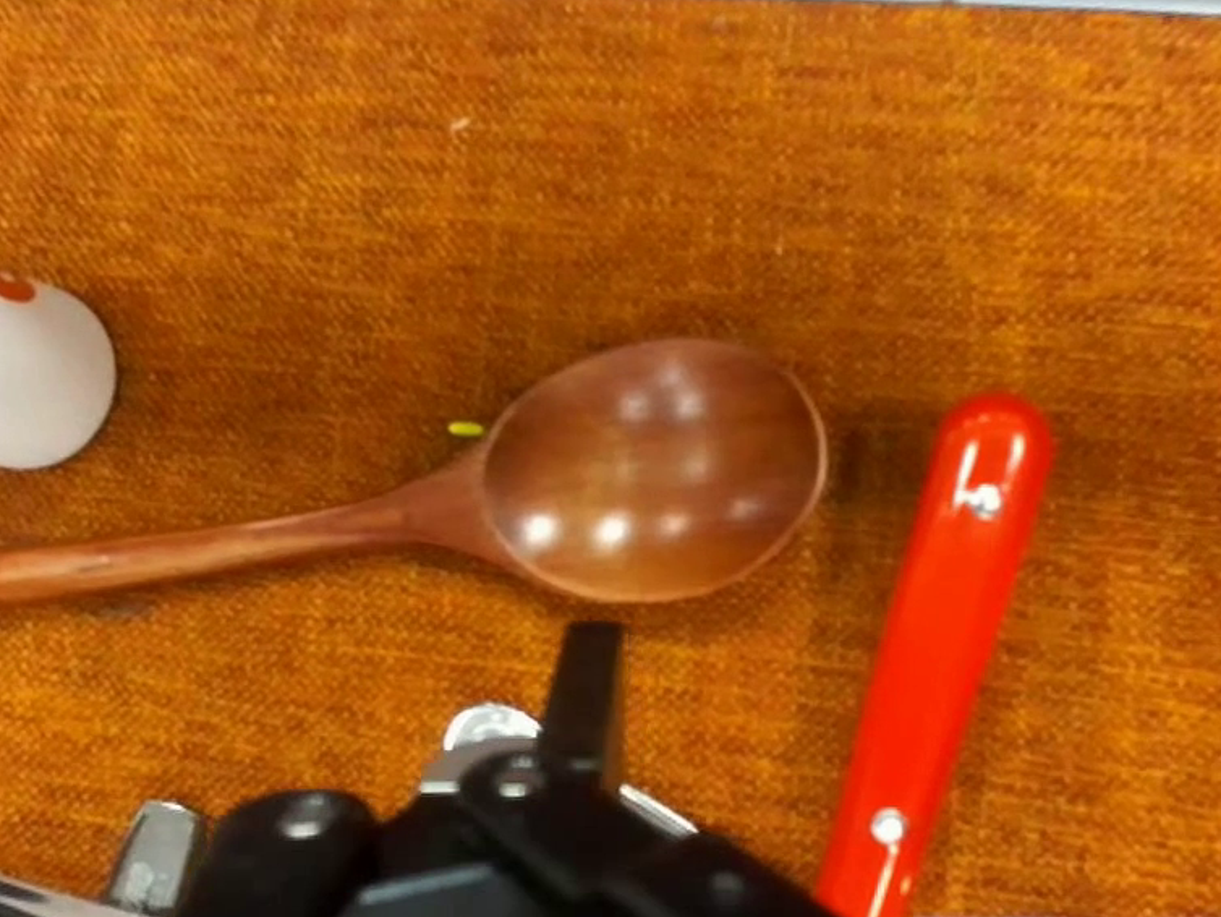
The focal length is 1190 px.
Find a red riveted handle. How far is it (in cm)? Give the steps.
Pixel: (987, 473)
Edges: (879, 648), (980, 676)
Size in pixels = sqrt((980 - 879)**2 + (676 - 648)**2) = 105 px
Physical size ~ 1.5 cm
Distance from the camera = focal length * physical size / size in pixels = 1190 * 1.5 / 105 = 17.0 cm
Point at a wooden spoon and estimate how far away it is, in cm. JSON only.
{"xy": [635, 486], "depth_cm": 18.4}
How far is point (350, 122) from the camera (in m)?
0.208
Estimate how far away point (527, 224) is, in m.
0.202
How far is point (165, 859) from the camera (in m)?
0.199
